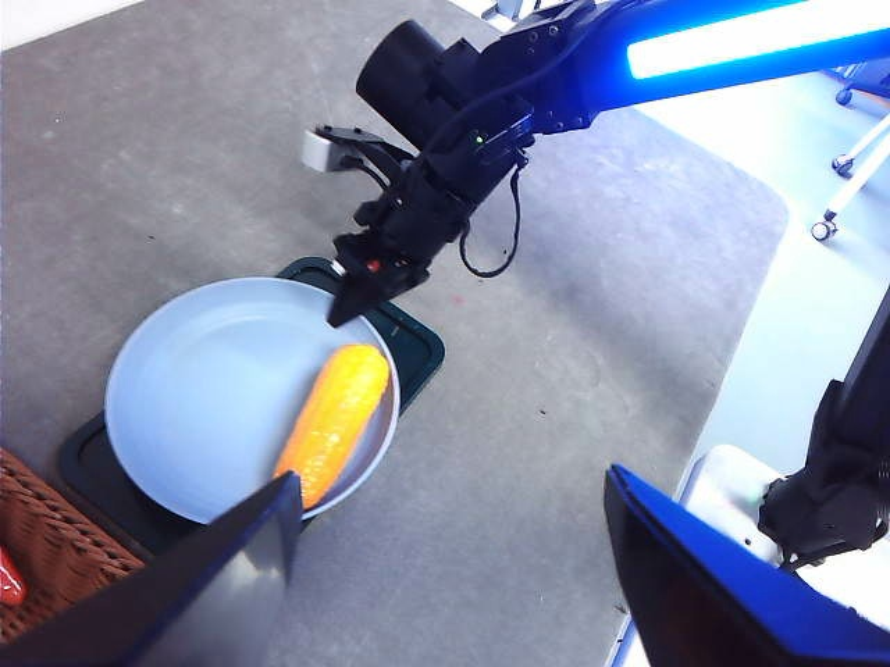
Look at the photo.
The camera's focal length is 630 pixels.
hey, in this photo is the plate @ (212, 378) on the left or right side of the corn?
left
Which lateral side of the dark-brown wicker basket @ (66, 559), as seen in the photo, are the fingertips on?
right
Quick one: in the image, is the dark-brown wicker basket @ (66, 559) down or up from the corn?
down
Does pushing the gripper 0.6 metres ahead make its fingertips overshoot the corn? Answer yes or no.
Yes
